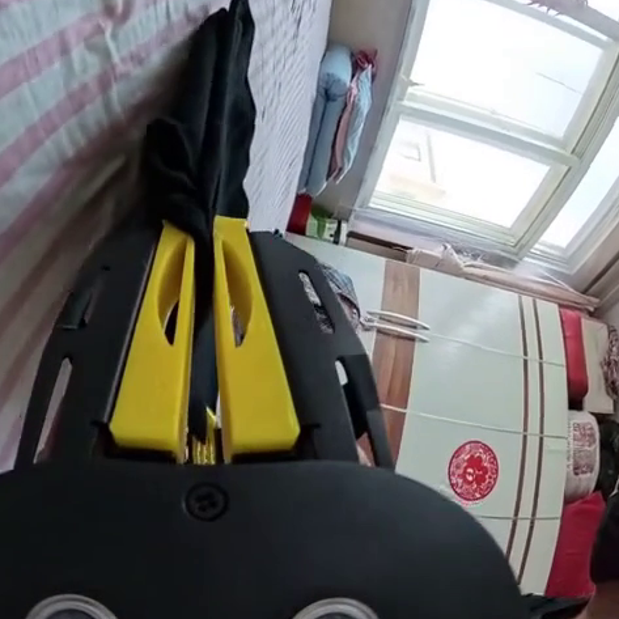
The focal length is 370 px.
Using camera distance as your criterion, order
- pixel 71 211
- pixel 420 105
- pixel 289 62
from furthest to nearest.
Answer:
1. pixel 420 105
2. pixel 289 62
3. pixel 71 211

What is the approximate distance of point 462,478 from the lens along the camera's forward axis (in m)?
2.124

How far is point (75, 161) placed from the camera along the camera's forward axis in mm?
186

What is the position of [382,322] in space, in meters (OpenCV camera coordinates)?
(0.484, 0.094, 2.494)

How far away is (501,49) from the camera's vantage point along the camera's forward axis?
192.6 centimetres

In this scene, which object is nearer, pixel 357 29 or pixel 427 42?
pixel 357 29

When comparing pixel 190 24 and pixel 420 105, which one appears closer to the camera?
pixel 190 24

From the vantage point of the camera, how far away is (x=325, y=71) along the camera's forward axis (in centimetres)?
146.0

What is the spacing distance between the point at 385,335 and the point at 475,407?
77.1 centimetres

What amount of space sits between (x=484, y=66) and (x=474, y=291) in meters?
1.579

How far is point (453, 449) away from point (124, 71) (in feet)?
8.103

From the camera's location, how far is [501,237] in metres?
3.226

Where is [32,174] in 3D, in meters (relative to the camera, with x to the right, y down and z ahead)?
(-0.150, -0.069, 0.152)

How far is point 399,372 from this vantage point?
2.366 meters

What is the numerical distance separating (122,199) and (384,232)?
9.914 feet

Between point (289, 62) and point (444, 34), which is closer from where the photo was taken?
point (289, 62)

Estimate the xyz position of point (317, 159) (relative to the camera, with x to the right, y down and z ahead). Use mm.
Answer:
(65, -752, 1795)

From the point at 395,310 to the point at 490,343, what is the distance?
2.463 feet

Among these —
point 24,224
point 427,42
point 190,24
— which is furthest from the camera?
point 427,42

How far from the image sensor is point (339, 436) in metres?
0.074

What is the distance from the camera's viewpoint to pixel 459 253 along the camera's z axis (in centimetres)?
317.4

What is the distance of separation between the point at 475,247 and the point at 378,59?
1927 millimetres

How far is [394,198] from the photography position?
3.104 metres
